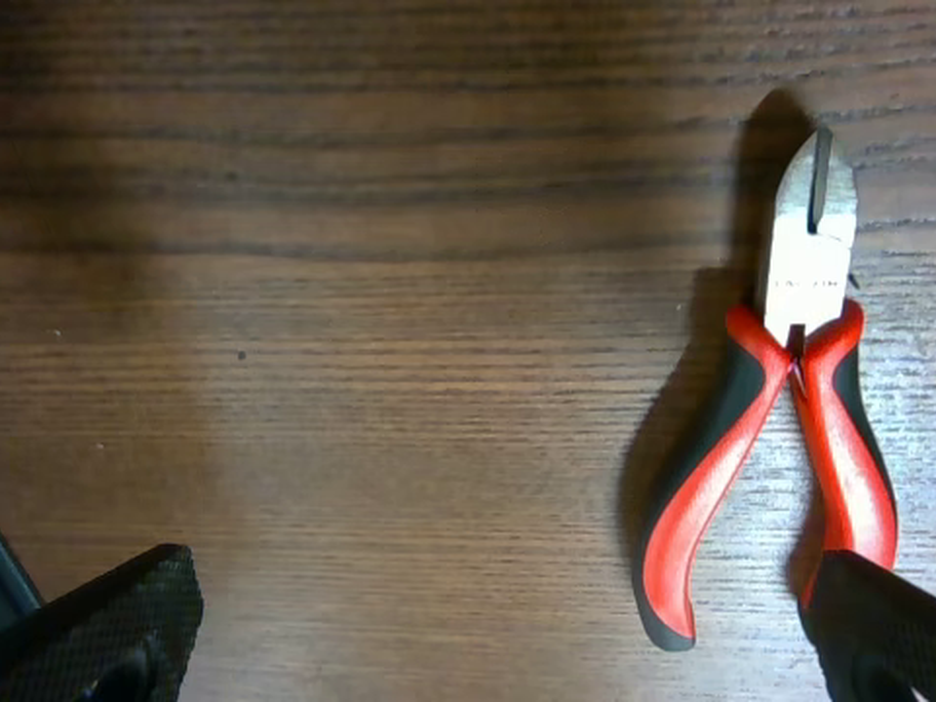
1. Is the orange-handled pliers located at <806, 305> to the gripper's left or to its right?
Right.
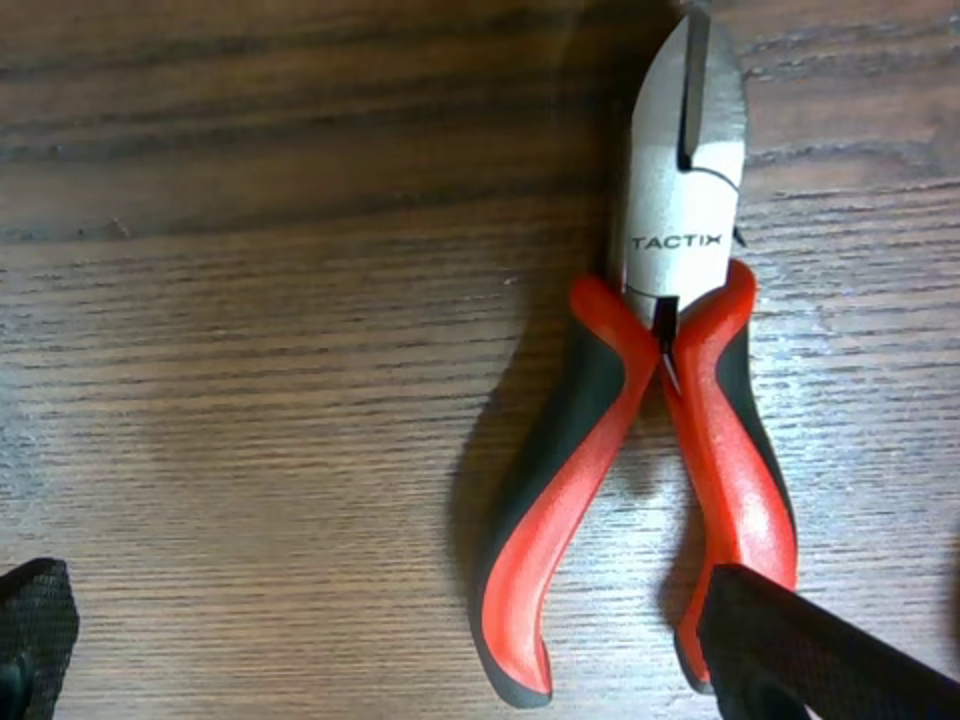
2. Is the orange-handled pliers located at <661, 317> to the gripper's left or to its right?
Right.
